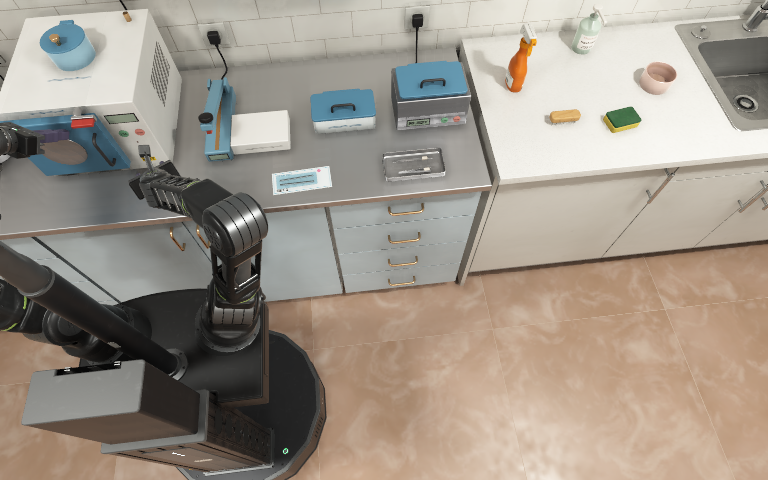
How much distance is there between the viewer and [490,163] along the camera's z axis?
1.57m

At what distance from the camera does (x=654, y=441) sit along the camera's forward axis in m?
1.98

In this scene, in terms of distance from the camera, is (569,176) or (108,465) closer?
(569,176)

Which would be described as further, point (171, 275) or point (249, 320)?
point (171, 275)

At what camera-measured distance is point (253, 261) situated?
6.017ft

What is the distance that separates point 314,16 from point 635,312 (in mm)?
1842

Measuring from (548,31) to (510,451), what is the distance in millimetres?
1613

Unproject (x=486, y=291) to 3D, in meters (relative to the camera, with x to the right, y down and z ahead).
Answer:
(0.477, 0.239, 2.288)

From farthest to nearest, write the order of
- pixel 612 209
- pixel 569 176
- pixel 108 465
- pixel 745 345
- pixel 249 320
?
pixel 745 345, pixel 108 465, pixel 612 209, pixel 569 176, pixel 249 320

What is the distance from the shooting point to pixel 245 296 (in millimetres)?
1020

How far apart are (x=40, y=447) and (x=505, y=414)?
1888 millimetres

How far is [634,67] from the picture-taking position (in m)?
1.70

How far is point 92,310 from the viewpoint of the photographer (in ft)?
2.81

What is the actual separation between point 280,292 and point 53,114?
1071mm

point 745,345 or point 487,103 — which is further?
point 745,345

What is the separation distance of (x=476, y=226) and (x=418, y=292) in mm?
560

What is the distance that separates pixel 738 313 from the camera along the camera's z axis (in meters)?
2.23

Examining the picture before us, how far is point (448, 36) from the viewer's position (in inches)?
69.22

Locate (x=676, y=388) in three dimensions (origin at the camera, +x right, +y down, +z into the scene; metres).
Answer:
(1.232, 0.626, 2.073)

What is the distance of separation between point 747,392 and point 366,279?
1.67 metres

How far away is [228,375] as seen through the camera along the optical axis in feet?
3.96

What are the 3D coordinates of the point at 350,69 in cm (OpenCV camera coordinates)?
(-11.9, -60.6, 174.9)

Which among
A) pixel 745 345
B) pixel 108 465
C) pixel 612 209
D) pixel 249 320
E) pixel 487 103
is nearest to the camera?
pixel 249 320
